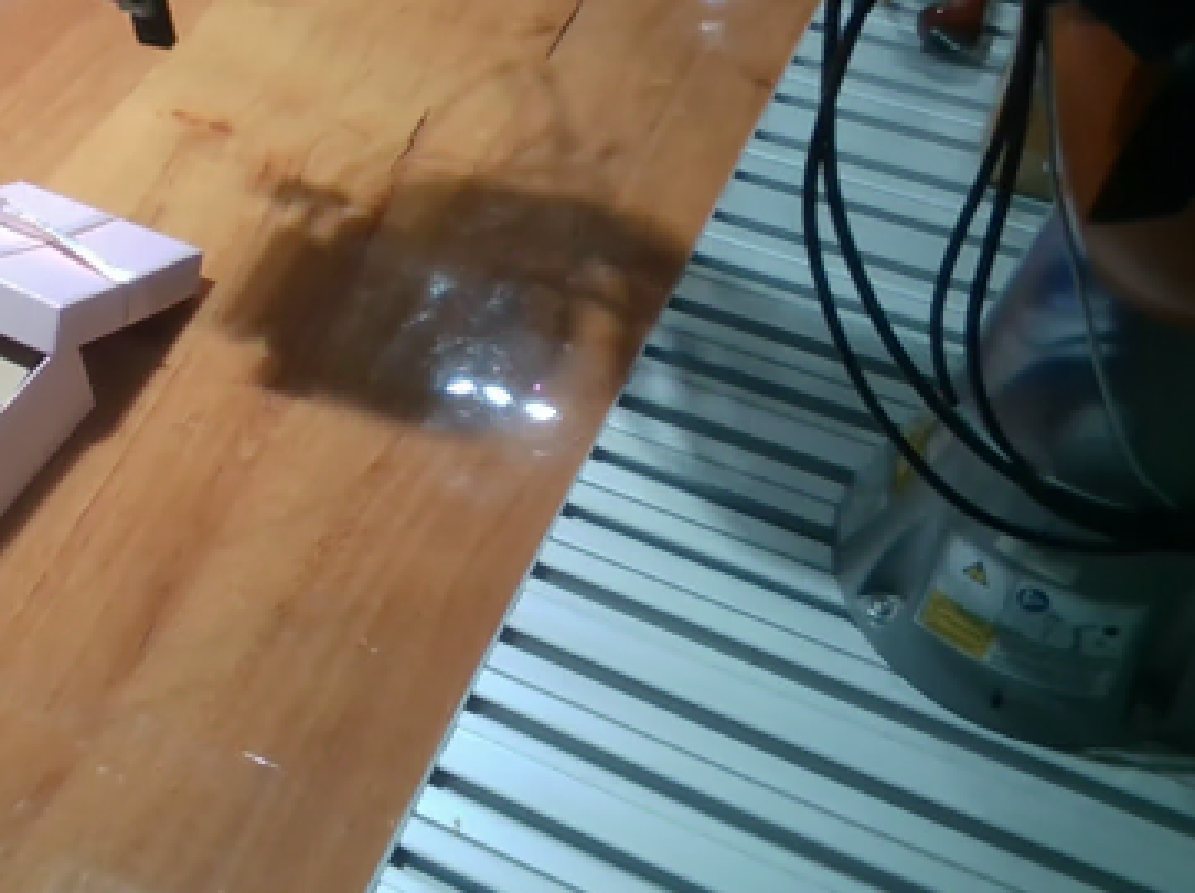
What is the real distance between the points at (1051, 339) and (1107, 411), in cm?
4.0
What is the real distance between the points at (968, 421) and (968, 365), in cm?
2.6
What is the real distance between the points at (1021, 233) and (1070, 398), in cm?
8.4
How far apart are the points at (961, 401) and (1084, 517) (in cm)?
7.3
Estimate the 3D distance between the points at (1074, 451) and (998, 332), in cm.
6.4
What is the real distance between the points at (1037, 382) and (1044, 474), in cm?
4.1
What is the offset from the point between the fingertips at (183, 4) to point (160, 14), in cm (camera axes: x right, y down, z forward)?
-0.7, 1.4, -4.2
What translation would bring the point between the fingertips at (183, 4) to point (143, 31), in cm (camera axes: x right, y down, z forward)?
-1.6, 2.1, -3.6
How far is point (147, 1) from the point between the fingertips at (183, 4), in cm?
5.4
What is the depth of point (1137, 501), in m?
0.656
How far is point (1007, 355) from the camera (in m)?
0.688
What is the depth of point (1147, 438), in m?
0.652
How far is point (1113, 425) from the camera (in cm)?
65.7
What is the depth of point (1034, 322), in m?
0.683
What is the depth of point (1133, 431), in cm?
65.4
